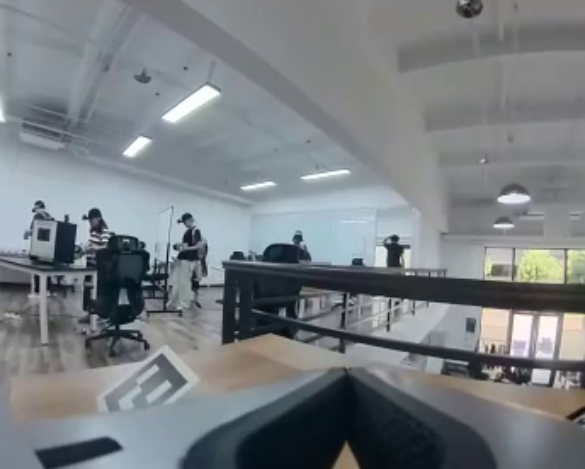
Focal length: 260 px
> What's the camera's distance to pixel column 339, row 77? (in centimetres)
193.2 centimetres
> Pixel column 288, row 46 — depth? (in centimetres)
148.6 centimetres
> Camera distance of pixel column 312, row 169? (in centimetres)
545.1 centimetres
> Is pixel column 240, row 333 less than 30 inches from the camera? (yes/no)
no
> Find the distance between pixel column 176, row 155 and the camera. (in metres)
5.381 metres
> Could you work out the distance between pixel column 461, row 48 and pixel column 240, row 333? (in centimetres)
359.6 centimetres
